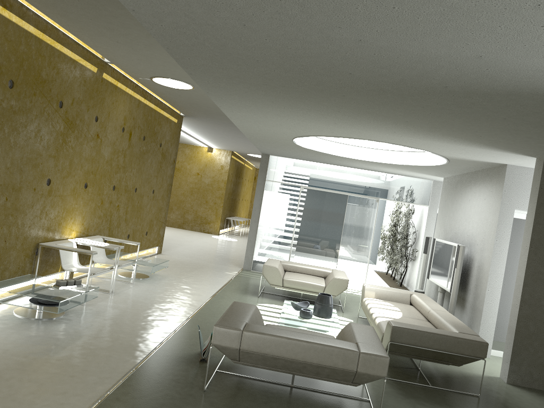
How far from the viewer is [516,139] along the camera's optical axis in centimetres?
484

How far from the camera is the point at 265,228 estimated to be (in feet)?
35.5

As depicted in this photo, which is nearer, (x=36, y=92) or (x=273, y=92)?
(x=273, y=92)

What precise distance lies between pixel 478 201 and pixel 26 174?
643 centimetres

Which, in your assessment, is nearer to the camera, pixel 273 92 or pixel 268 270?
pixel 273 92

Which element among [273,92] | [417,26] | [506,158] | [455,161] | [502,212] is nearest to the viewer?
[417,26]

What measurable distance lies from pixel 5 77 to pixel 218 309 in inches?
155

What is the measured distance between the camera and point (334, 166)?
35.1 feet

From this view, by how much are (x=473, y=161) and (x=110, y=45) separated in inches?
207

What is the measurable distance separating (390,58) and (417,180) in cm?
793

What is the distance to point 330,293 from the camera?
795cm

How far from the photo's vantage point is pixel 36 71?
212 inches

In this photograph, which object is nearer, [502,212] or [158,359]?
[158,359]

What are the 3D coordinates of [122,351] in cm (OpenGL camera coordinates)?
(-144, -143, -456)

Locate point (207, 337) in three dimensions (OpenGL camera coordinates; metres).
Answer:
(-0.74, -1.54, -5.43)

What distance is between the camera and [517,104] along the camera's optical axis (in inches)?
141

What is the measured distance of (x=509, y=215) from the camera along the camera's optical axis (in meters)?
6.54

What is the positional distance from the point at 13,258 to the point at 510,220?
6435mm

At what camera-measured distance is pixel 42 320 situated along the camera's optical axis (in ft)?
16.7

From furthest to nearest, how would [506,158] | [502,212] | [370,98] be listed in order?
1. [502,212]
2. [506,158]
3. [370,98]

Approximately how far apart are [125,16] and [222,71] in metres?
1.55

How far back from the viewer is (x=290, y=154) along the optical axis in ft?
33.1

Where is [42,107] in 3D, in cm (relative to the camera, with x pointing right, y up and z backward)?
(-273, 116, -562)
